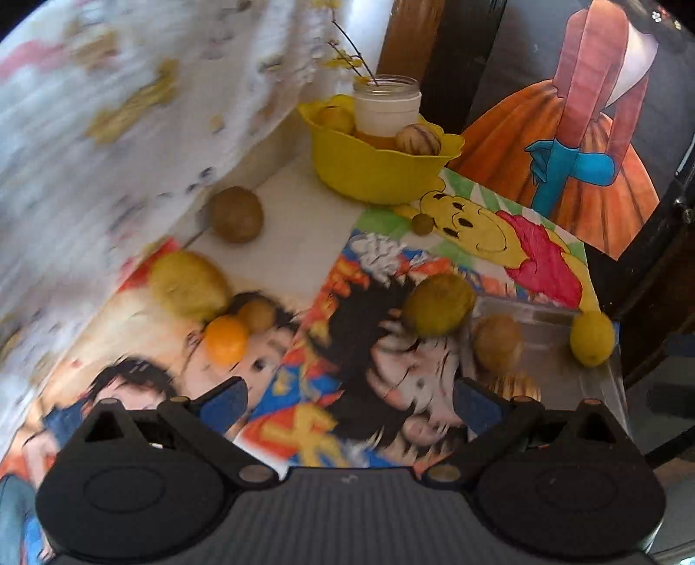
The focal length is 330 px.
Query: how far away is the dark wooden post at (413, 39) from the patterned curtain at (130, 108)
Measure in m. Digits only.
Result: 0.443
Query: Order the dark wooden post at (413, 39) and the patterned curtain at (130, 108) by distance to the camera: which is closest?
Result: patterned curtain
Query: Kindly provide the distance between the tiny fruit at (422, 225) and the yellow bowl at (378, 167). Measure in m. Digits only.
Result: 0.090
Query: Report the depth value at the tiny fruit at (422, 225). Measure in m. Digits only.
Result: 0.373
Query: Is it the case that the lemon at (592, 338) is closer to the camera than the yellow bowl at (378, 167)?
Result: yes
